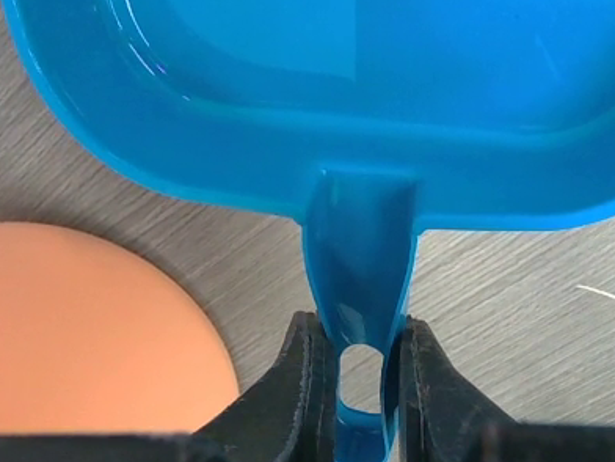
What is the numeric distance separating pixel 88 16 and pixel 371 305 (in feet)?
0.248

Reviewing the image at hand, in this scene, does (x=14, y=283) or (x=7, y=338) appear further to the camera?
(x=14, y=283)

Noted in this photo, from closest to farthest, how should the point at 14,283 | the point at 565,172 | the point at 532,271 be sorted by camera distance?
the point at 565,172, the point at 14,283, the point at 532,271

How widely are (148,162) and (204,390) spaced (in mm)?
215

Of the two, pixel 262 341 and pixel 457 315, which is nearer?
pixel 457 315

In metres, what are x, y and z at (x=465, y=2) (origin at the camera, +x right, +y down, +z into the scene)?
(0.028, -0.041, 0.109)

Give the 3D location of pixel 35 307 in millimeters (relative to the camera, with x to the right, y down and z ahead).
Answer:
(-111, 32, 266)

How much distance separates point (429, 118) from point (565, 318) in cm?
23.2

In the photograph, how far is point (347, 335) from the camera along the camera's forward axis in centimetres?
13.1

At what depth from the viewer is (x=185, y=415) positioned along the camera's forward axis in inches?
11.19

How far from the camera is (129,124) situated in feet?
0.382

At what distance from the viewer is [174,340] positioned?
0.304 meters

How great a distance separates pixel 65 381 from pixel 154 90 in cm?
15.8

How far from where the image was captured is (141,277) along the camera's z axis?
318 mm

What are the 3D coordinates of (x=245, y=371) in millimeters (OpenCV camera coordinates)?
(-35, 82, 362)

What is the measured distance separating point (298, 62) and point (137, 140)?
0.033 m

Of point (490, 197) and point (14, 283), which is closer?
point (490, 197)

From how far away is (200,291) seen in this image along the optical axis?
1.116 ft

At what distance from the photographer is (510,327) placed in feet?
1.044

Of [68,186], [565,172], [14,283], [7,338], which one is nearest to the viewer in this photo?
[565,172]

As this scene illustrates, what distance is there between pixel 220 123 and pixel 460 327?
0.235 metres

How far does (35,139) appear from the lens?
1.037ft

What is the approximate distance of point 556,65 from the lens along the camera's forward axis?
109 mm
